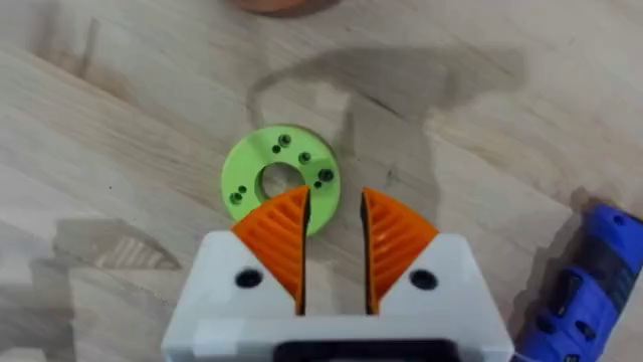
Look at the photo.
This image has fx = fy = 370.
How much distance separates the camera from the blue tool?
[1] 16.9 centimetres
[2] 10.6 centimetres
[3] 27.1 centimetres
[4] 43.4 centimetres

[3] 27.1 centimetres

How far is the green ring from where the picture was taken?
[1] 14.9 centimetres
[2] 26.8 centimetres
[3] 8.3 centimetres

[2] 26.8 centimetres

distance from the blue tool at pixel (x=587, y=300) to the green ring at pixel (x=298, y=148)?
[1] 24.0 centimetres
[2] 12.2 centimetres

[1] 24.0 centimetres

